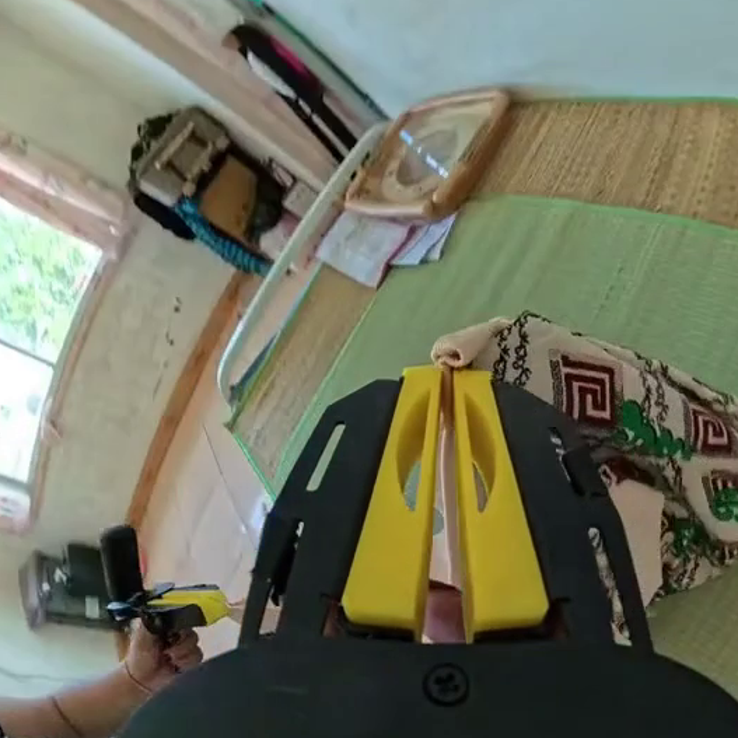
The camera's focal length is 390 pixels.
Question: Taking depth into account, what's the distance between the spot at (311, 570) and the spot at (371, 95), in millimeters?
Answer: 1259 millimeters

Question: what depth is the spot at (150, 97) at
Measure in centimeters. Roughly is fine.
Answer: 191 centimeters

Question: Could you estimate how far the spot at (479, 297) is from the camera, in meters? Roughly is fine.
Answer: 0.62 meters

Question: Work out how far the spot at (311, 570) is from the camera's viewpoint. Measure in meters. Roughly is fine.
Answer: 0.07 meters

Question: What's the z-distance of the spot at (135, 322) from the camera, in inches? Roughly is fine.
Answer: 107 inches

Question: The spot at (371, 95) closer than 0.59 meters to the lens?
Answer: nope

